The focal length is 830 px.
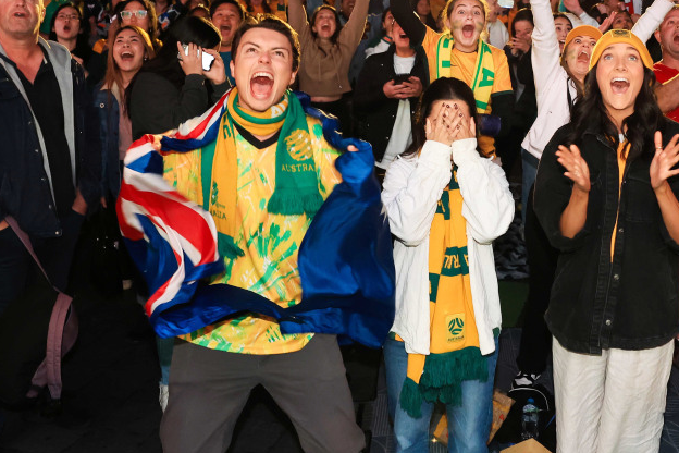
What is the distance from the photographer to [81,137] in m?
4.38

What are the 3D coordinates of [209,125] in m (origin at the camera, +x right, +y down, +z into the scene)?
(-0.50, -0.39, 3.17)

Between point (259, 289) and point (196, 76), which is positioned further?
point (196, 76)

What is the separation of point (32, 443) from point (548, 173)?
2.96 meters

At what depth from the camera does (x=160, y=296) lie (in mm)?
2972

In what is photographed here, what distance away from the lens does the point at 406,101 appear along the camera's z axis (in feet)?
19.7

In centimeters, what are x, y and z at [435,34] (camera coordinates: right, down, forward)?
(59, -117, 501)

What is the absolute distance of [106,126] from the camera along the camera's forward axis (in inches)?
195

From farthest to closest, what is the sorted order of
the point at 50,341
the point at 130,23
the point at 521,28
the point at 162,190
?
the point at 521,28 > the point at 130,23 > the point at 50,341 > the point at 162,190

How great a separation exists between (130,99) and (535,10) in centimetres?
231

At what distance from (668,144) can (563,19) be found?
10.3 feet

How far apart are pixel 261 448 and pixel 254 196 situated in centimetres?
173

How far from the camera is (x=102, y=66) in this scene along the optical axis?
6.85 metres

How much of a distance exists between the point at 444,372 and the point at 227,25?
11.5 feet

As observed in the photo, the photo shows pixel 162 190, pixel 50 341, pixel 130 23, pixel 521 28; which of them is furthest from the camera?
pixel 521 28

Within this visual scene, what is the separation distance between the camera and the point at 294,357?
313 cm

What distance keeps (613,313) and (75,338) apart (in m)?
2.49

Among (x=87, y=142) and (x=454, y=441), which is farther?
(x=87, y=142)

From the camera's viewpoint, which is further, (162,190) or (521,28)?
(521,28)

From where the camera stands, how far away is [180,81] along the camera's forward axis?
4294 mm

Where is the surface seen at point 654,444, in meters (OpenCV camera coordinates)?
(1.29, 0.89, 3.38)

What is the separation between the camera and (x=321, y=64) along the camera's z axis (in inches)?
302

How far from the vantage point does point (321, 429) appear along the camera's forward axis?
3.05 metres
